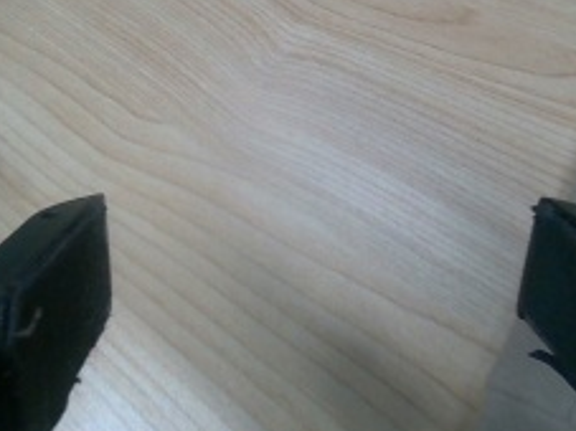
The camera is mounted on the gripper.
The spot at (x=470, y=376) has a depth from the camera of 0.15 metres.
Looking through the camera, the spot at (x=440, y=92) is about 0.18 metres away.
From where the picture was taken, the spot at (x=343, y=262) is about 0.16 metres away.
